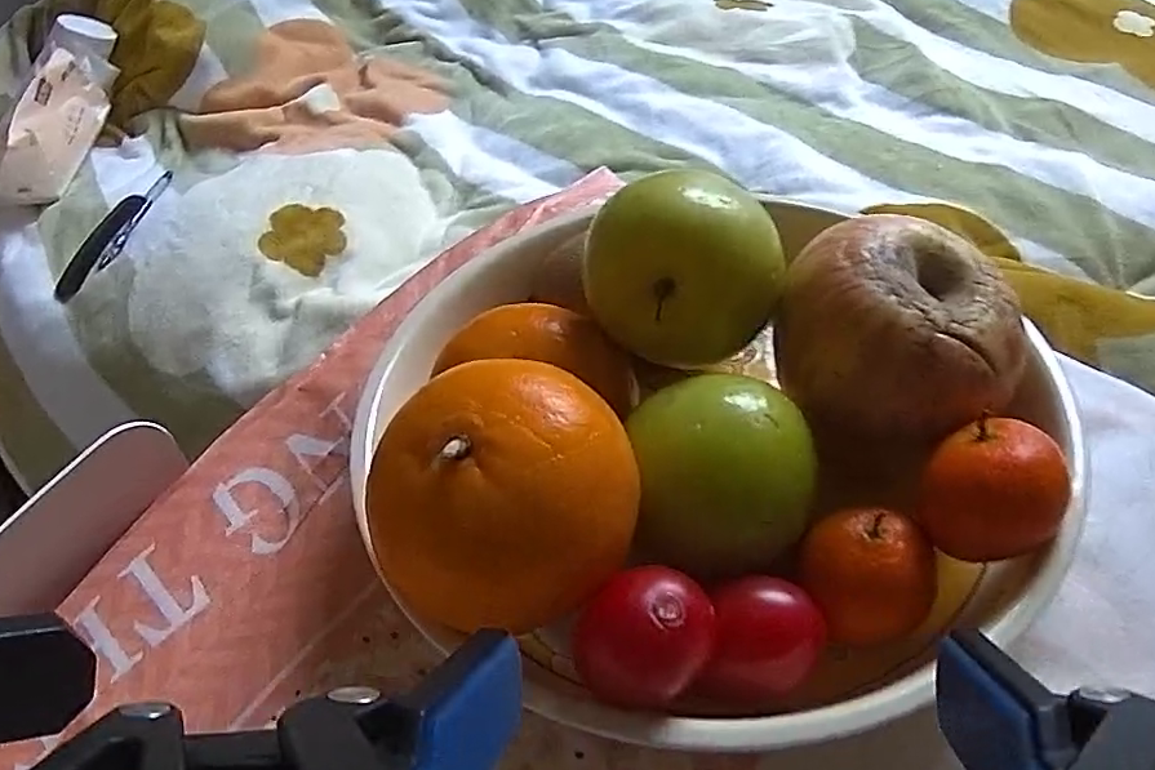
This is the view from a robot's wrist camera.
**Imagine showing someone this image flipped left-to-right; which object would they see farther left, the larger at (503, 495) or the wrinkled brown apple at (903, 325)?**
the wrinkled brown apple

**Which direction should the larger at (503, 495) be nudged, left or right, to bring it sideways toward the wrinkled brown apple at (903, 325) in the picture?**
right

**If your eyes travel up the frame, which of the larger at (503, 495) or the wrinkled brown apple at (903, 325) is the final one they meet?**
the wrinkled brown apple

